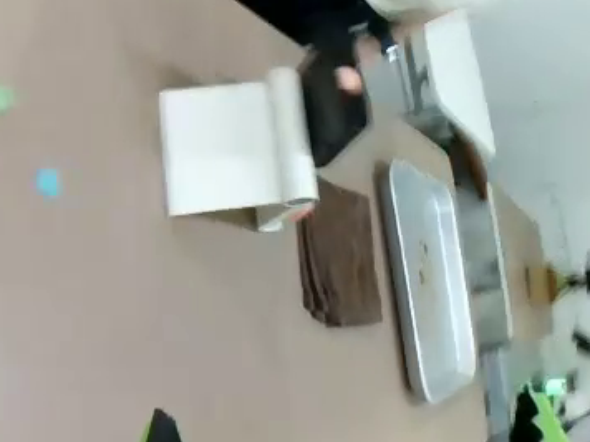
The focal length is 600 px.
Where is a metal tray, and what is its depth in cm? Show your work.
Position in the image: (423, 239)
Endpoints: (411, 166), (447, 395)
Size in the image = √((447 - 411)² + (395 - 166)²) = 232 px
Physical size ≈ 36.5 cm
Depth = focal length · physical size / size in the image = 600 · 36.5 / 232 = 94.4 cm
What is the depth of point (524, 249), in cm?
271.2
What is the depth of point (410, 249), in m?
0.919
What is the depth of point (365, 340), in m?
0.715
